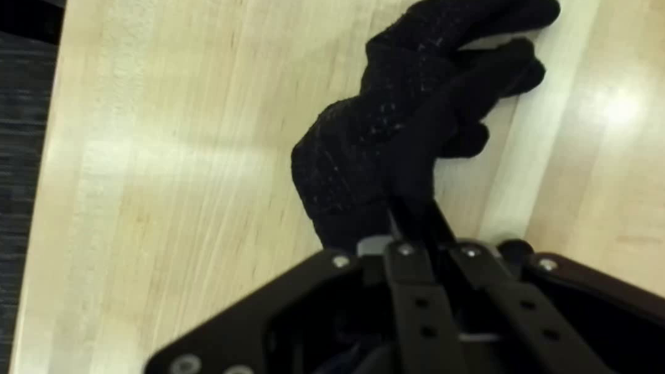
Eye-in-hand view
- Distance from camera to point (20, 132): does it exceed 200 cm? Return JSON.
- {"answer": false}
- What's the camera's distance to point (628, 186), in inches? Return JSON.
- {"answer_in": 10.3}
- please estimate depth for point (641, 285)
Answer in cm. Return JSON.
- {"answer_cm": 27.3}
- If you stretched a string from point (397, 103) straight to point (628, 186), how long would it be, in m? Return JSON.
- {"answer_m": 0.179}
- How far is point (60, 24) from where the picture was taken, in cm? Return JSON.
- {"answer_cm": 77.2}
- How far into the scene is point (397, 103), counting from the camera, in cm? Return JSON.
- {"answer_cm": 16.4}
